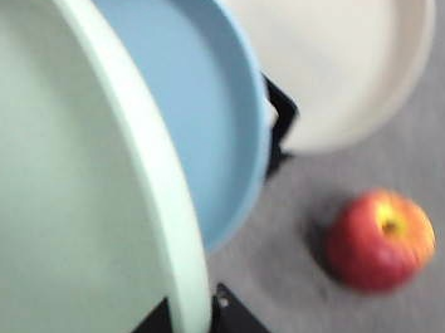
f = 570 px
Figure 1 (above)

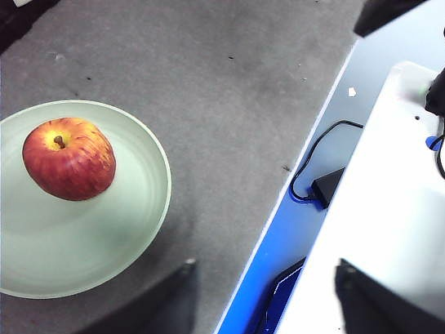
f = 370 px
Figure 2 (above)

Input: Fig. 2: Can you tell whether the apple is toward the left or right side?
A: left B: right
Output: A
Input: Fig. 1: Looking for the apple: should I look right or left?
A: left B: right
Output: B
